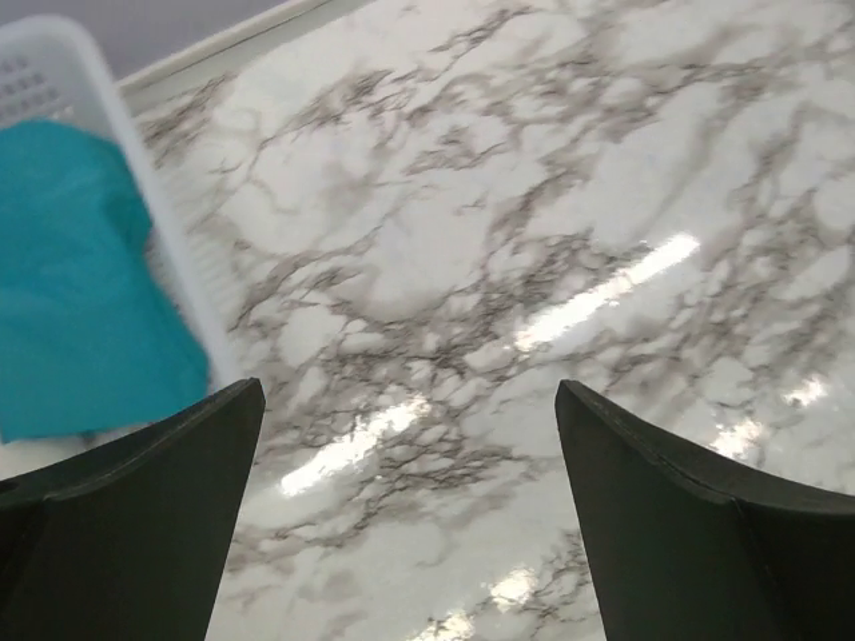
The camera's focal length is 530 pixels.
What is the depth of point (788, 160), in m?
0.450
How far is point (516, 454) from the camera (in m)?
0.402
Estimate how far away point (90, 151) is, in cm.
38.5
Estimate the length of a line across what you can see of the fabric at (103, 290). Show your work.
True size ≈ 21.6 cm
Opposite edges: (103, 140), (103, 429)
Apparent size = 429 − 140 = 289 px
